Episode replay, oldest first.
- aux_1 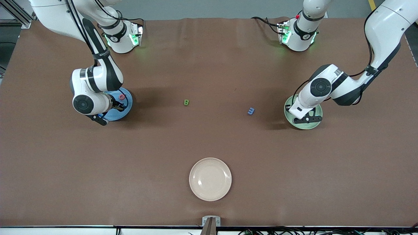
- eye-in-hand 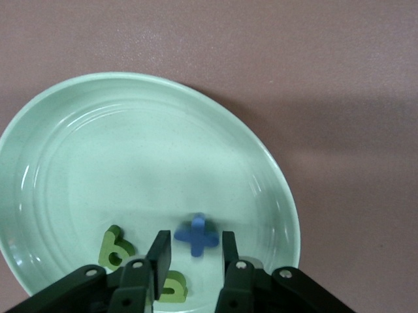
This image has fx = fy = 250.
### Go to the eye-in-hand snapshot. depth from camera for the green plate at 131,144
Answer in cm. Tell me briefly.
Maybe 16 centimeters.

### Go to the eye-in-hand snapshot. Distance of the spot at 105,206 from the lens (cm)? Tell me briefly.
Its depth is about 18 centimeters.

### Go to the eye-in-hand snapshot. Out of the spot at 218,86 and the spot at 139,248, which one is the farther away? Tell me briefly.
The spot at 139,248 lies farther out.

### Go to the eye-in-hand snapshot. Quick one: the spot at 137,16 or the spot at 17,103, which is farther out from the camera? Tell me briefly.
Farther: the spot at 17,103

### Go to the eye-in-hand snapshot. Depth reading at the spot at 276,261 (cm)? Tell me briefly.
That's 15 centimeters.

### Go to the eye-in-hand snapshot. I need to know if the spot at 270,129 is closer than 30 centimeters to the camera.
Yes.

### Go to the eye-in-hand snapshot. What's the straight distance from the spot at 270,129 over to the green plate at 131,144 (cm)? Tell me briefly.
Straight line: 9 centimeters.

